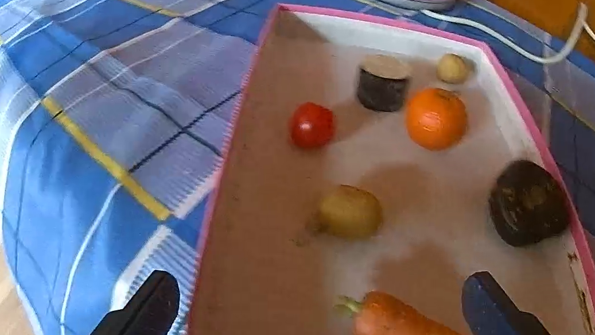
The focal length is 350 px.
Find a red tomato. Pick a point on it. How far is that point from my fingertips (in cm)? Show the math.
Where the fingertips would meet: at (318, 262), depth ~ 13.1 cm
Red tomato: at (311, 121), depth ~ 18.4 cm
Forward = object depth - fingertip depth = 18.4 - 13.1 = 5.3 cm
Right of the fingertips ~ -0.4 cm
Down from the fingertips ~ -6.0 cm
Straight-line distance = sqrt(forward**2 + right**2 + down**2) = sqrt(5.3**2 + (-0.4)**2 + (-6.0)**2) = 8.0 cm
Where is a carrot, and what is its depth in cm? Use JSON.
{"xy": [384, 321], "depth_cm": 12.0}
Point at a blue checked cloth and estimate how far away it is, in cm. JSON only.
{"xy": [97, 87], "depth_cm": 21.2}
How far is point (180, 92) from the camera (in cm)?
21.6
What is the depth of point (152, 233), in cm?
15.5
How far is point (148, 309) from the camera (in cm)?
8.4
